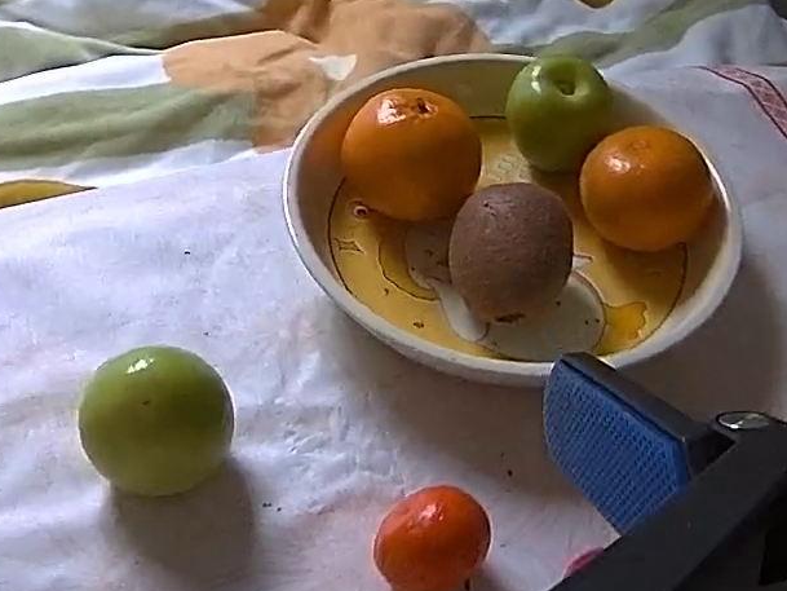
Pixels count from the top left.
Input: Sliding the green apple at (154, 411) straight sideways in the image until it meets the kiwi, which direction would it travel: right or left?
Output: Right
Input: If you stood where the camera is, facing the same way, which way, right or left, would you turn your head to look straight at the green apple?
Output: Left
